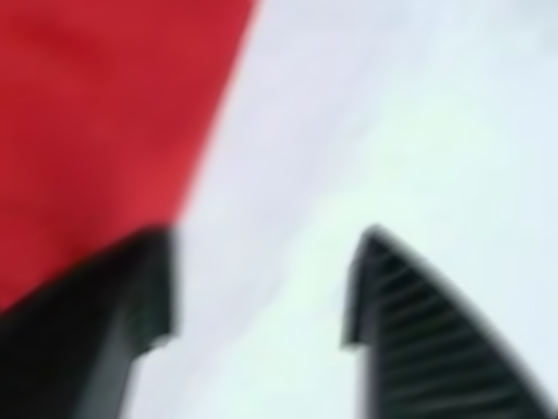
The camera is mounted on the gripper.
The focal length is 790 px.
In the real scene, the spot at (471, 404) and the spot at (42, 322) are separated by 55mm, point to point.
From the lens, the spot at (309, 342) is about 250mm away.
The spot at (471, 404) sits 94mm from the camera.
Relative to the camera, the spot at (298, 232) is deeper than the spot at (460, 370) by 135mm.
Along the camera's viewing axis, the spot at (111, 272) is 120mm out.
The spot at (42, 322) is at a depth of 107mm.
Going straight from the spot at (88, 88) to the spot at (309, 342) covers 104mm.
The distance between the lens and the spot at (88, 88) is 205mm.
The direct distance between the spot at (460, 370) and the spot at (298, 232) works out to 137mm.
